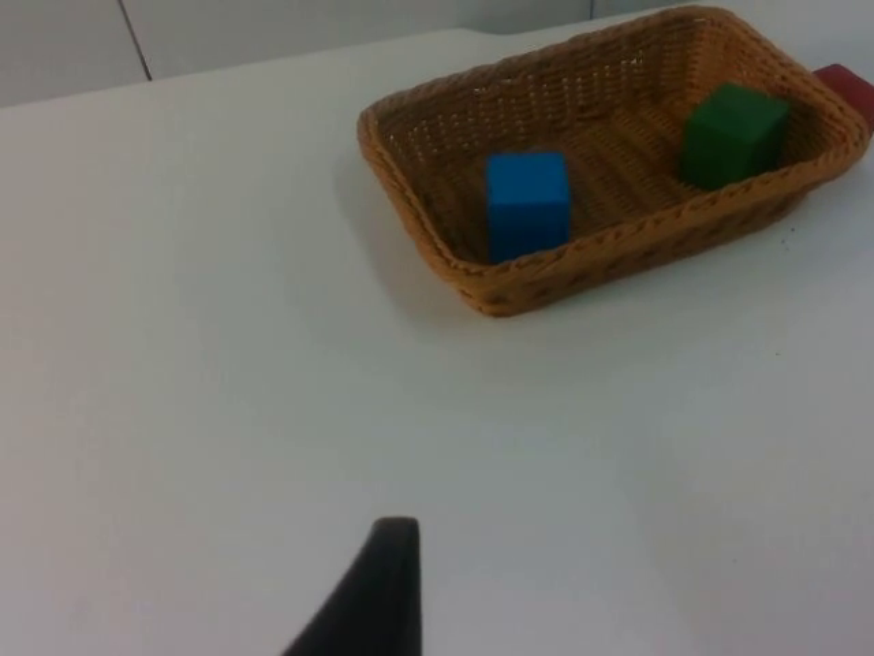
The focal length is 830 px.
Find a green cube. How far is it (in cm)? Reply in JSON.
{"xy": [735, 130], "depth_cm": 52.9}
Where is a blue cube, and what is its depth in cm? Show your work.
Pixel: (529, 190)
Edge pixels: (488, 209), (570, 205)
Size in the image = √((570 - 488)² + (209 - 205)²) = 82 px
Actual size ≈ 4.9 cm
Depth = focal length × actual size / size in the image = 830 × 4.9 / 82 = 49.6 cm
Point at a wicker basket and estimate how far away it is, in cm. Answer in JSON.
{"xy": [608, 96], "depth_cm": 62.3}
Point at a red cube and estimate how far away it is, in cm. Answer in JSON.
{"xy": [844, 82], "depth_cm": 58.0}
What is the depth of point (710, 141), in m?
0.54
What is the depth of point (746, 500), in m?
0.43
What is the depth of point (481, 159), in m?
0.61
